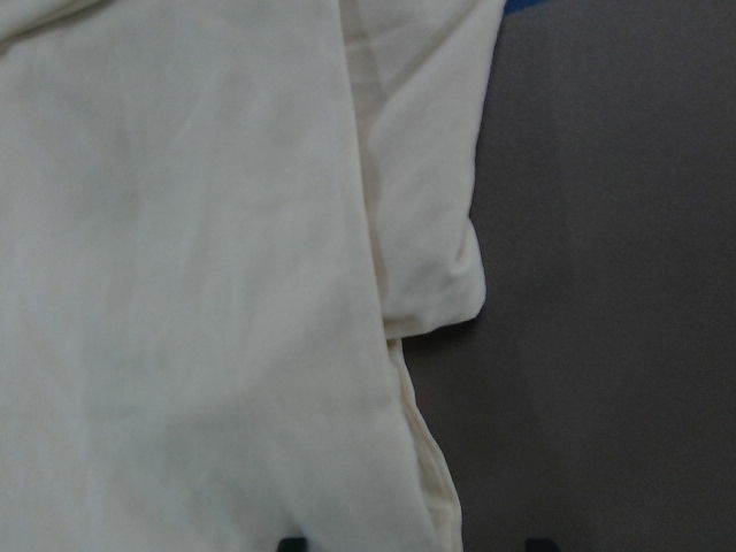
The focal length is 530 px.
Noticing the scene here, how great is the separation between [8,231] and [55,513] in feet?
0.315

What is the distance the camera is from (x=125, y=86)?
16.7cm

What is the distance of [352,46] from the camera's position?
159 millimetres

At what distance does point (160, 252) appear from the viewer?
0.174m

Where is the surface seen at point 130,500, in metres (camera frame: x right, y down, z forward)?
(-0.076, 0.072, 0.169)

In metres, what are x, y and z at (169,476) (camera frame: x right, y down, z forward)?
(-0.063, 0.063, 0.166)

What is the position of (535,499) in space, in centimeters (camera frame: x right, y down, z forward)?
(5.0, 6.8, 16.0)

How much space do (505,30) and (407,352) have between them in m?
0.102

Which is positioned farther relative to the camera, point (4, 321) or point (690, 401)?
point (4, 321)

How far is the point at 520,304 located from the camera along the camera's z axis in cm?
15.9

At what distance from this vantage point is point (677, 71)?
0.490 ft

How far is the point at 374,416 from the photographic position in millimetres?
153

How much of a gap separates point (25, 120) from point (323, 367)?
0.130 m

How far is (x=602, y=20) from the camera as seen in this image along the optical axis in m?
0.152

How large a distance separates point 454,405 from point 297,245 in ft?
0.225

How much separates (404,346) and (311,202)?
5.3 centimetres

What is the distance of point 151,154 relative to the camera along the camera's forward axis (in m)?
0.172

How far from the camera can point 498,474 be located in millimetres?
161

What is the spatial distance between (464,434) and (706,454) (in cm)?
6.8
